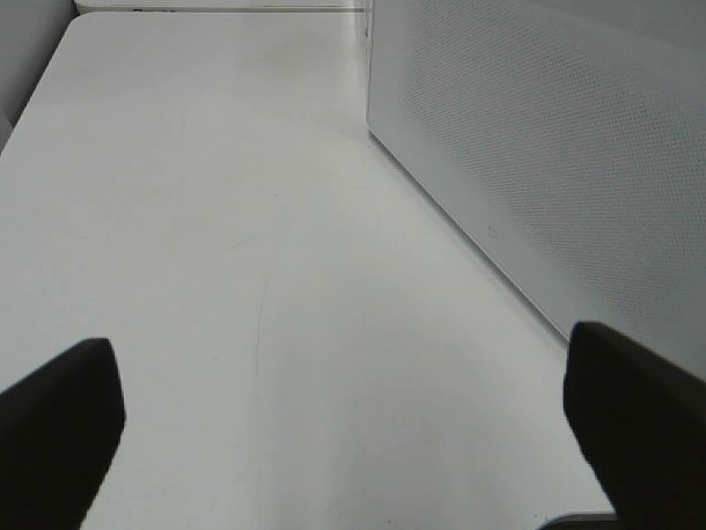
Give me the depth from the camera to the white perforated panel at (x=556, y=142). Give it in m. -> Roughly 0.337 m.
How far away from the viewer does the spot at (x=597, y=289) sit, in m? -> 0.355 m.
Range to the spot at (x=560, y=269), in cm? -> It's 37.9 cm away.
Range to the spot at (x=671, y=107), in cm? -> It's about 26.4 cm away.
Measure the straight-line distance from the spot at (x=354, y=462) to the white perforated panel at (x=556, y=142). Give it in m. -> Close to 0.227 m.
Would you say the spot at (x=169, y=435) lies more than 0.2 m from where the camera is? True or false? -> true
